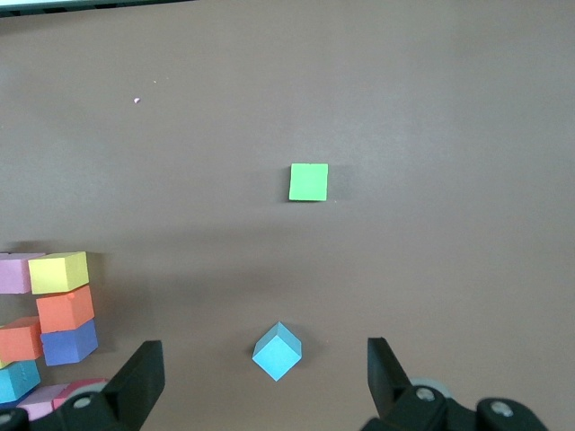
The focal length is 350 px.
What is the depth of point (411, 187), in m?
0.609
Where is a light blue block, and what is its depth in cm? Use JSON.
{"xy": [19, 377], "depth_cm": 62.2}
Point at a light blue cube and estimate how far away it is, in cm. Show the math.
Location: (278, 349)
Edge pixels: (262, 367), (294, 335)
Apparent size = √((294 - 262)² + (367 - 335)²) = 45 px
Physical size ≈ 7.6 cm
Distance from the camera = focal length × physical size / apparent size = 350 × 7.6 / 45 = 59.1 cm
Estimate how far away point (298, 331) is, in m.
0.639
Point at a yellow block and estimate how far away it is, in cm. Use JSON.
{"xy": [57, 273], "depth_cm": 57.5}
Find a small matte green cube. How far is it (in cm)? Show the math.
Location: (308, 184)
Edge pixels: (290, 182), (327, 182)
Apparent size = 327 - 290 = 37 px
Physical size ≈ 5.9 cm
Distance from the camera = focal length × physical size / apparent size = 350 × 5.9 / 37 = 55.8 cm
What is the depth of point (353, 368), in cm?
64.2
